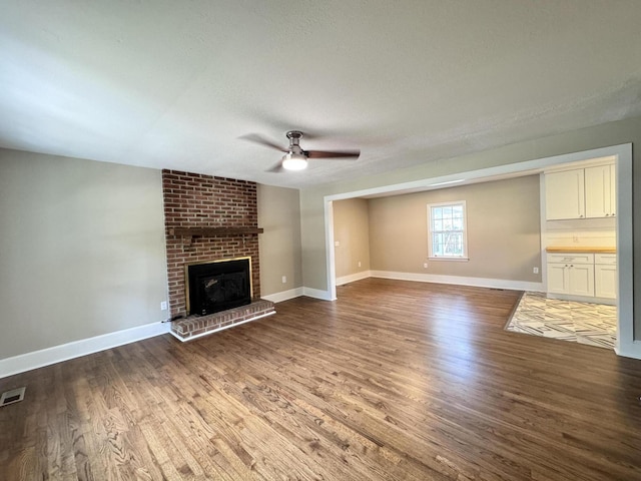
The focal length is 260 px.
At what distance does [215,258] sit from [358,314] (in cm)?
269

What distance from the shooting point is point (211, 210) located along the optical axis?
450 centimetres

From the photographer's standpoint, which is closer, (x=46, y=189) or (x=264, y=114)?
(x=264, y=114)

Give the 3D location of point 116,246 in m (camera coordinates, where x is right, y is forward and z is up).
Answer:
(-2.82, 3.57, -0.08)

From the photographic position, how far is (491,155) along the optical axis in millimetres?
3445

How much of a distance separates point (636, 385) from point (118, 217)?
5.92 m

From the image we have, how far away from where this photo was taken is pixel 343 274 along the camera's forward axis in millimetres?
7215

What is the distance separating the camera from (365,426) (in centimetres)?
189

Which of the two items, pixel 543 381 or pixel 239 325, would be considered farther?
pixel 239 325

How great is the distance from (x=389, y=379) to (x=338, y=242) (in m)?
4.75

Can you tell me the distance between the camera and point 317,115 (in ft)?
7.43

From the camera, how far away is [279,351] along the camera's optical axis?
3.20 m

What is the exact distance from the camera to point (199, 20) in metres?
1.25

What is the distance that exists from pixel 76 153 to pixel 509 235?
762 centimetres

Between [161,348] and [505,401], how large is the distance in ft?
12.6

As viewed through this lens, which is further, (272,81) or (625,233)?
(625,233)

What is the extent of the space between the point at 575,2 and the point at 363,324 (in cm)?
374

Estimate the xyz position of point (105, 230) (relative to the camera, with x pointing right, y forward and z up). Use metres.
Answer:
(-2.91, 3.49, 0.13)

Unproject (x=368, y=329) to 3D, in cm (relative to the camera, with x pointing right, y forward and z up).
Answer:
(70, 379, -130)

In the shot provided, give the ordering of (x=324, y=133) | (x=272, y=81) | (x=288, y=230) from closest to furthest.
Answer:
(x=272, y=81) → (x=324, y=133) → (x=288, y=230)

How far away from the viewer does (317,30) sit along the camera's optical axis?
4.35 feet

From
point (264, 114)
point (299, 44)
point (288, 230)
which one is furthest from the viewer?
point (288, 230)

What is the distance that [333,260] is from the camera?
18.1 ft
